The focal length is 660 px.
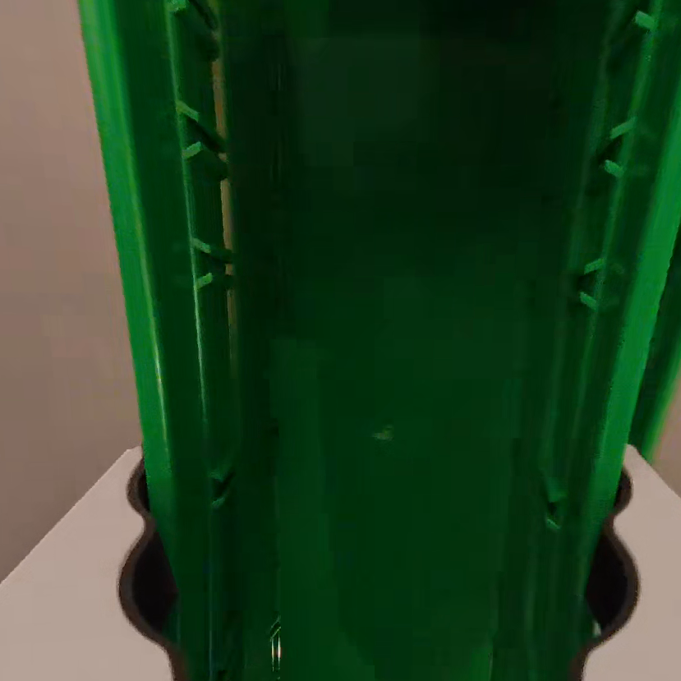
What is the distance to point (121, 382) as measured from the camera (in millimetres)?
438

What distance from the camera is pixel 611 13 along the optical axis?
0.491 feet

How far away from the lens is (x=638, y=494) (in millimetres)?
105

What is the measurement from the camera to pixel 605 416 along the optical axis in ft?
0.374

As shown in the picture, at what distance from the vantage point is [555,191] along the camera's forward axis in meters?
0.176

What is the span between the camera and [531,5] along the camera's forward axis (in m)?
0.188

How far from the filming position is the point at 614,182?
0.130m

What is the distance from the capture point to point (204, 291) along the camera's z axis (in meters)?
0.147

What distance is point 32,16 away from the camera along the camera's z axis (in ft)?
1.549
